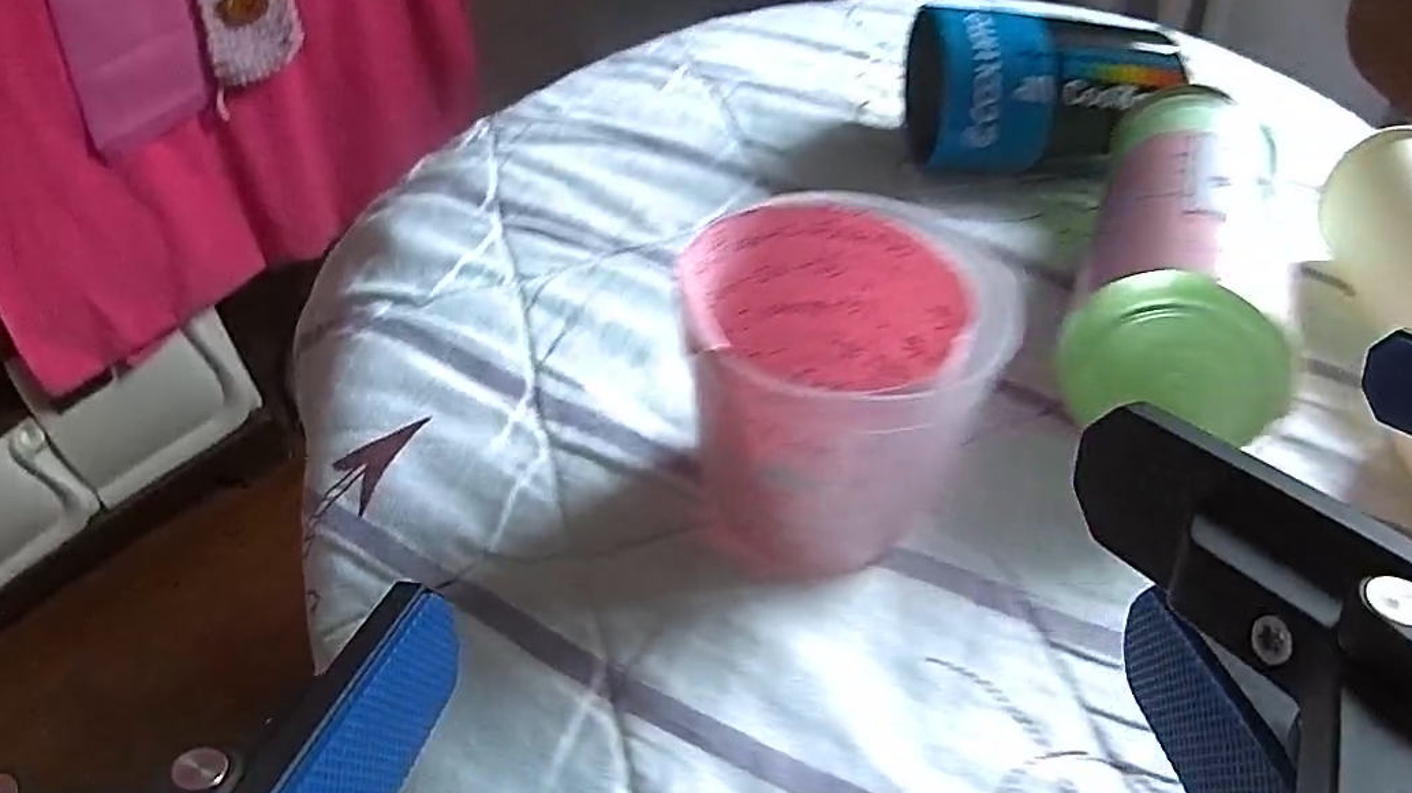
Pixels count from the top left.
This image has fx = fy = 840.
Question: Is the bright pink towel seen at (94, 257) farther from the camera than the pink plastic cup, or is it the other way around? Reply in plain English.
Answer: The bright pink towel lies farther out.

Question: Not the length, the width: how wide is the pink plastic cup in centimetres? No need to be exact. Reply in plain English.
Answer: Around 6cm across.

